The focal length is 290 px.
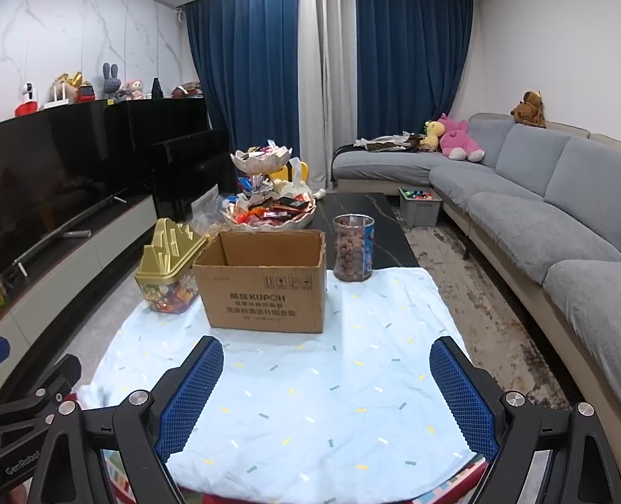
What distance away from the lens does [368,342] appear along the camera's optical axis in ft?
1.632

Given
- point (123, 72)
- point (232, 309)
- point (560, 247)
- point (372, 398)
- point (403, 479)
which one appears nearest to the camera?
point (403, 479)

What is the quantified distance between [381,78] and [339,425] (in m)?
2.933

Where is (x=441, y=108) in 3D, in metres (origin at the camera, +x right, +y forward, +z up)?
(1.324, 2.458, 1.491)

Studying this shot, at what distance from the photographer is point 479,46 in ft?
6.763

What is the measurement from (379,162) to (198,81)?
2166mm

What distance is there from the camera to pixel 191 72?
2.526 m

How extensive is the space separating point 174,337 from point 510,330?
1207 mm

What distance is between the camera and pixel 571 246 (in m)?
0.732

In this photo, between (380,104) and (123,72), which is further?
(380,104)

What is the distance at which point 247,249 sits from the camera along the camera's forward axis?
24.41 inches

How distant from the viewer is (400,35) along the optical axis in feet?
7.050

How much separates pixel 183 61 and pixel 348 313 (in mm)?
3312

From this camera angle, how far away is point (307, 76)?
2412 mm

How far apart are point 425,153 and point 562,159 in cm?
125.5

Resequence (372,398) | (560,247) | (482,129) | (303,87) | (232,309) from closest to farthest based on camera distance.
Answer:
(372,398) < (232,309) < (560,247) < (482,129) < (303,87)

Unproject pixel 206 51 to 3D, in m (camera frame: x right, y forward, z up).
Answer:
(-1.141, 2.358, 2.136)

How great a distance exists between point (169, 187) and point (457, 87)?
2.939 meters

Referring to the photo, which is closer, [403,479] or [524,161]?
[403,479]

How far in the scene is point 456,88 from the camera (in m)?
2.340

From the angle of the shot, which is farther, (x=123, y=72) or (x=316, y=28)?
(x=316, y=28)

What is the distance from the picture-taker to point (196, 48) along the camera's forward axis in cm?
234.3

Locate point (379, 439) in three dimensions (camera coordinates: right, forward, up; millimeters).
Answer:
(91, 323, -258)
